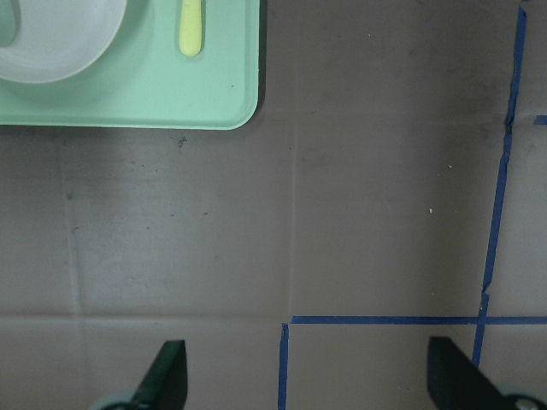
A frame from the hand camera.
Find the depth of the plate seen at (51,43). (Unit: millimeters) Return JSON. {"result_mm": 400}
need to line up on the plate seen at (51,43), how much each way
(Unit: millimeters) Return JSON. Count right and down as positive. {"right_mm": -239, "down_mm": -193}
